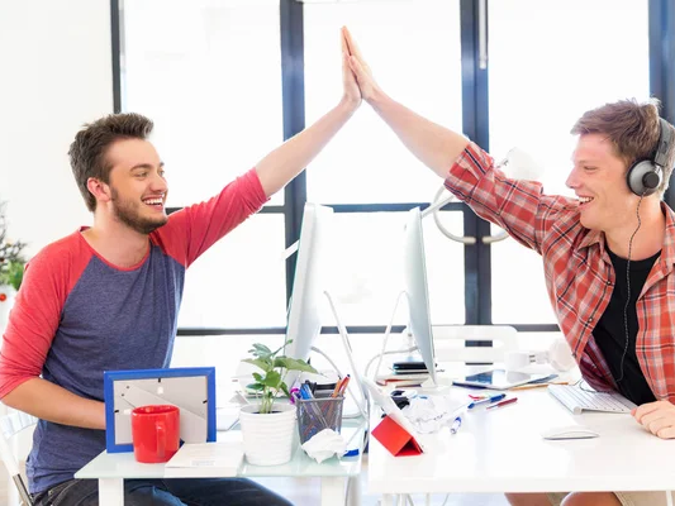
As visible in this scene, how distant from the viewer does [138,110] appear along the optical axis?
13.3ft

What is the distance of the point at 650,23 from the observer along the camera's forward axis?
12.5 ft

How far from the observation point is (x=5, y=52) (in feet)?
12.8

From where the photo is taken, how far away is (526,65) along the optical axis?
3.90m

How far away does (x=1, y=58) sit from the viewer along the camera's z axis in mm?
3914

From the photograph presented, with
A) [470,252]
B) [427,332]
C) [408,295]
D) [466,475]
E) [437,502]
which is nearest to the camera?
[466,475]

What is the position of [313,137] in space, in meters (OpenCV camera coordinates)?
(-0.07, -0.32, 2.07)

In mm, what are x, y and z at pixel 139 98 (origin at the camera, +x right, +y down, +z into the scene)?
(-1046, -821, 4033)

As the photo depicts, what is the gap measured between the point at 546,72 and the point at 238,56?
1.60 m

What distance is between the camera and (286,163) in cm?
207

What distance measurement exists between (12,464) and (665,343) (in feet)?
4.80

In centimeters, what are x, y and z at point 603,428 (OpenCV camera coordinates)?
(53, 35, 151)

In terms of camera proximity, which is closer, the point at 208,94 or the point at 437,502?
the point at 437,502

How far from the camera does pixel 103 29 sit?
3910 mm

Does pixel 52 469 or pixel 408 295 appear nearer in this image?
pixel 52 469

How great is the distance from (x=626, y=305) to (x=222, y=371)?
8.71ft

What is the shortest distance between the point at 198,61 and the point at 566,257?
2.70 m

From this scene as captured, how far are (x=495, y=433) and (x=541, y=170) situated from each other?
840 millimetres

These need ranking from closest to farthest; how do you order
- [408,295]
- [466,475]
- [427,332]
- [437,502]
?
[466,475], [427,332], [408,295], [437,502]

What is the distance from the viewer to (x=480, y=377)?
207 cm

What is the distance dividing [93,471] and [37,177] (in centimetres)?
293

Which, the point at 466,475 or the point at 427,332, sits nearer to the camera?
the point at 466,475

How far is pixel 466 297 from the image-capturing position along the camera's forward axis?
3.95m
